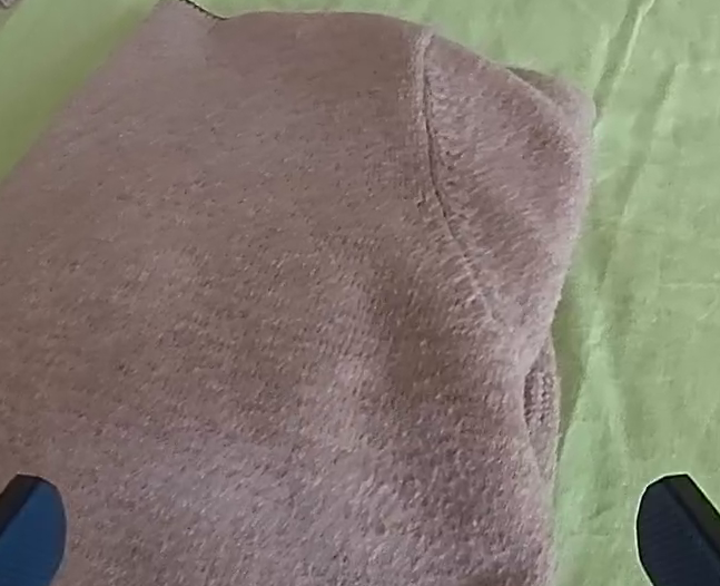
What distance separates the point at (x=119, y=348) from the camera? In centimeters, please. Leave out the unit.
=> 18.8
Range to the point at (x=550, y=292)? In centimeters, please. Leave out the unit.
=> 19.9
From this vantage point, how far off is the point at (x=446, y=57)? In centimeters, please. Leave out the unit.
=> 25.2
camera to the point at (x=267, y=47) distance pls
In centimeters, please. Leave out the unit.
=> 31.3
